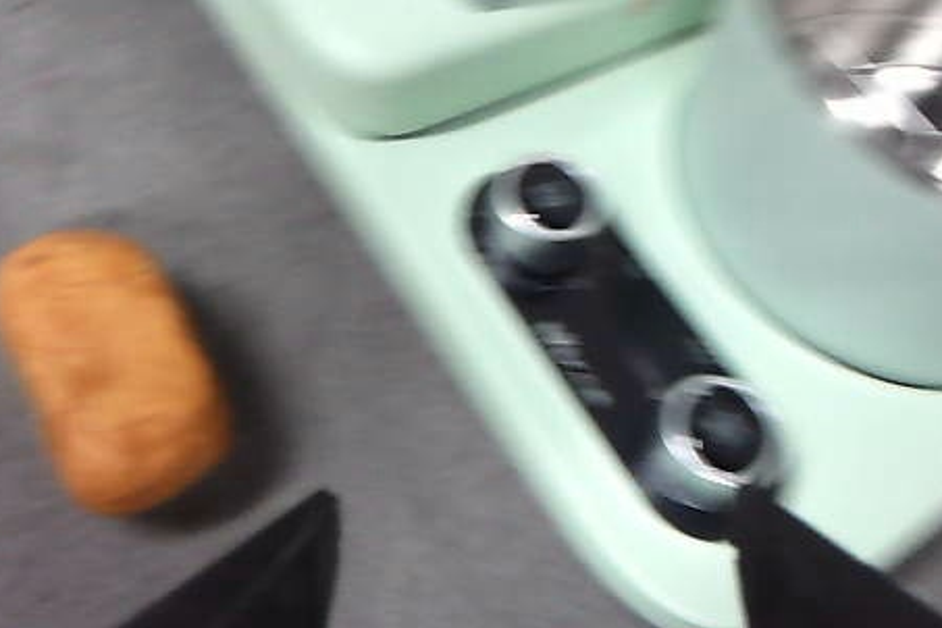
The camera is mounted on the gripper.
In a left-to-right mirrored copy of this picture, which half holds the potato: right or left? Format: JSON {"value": "right"}
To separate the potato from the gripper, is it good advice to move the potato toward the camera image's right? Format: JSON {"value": "no"}
